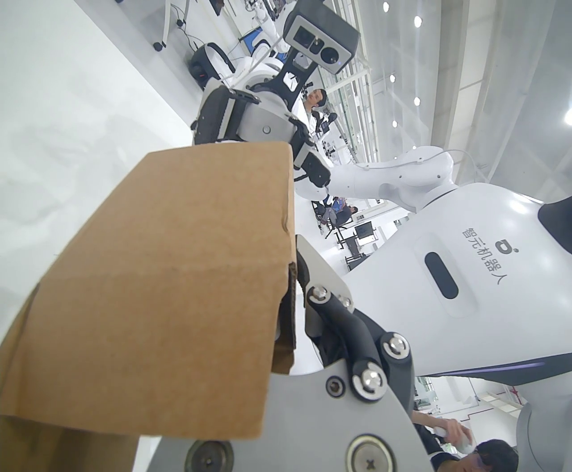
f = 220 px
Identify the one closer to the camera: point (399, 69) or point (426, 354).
Point (426, 354)
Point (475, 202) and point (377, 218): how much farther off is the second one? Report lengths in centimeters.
552 centimeters
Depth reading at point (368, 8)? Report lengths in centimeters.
399 centimeters
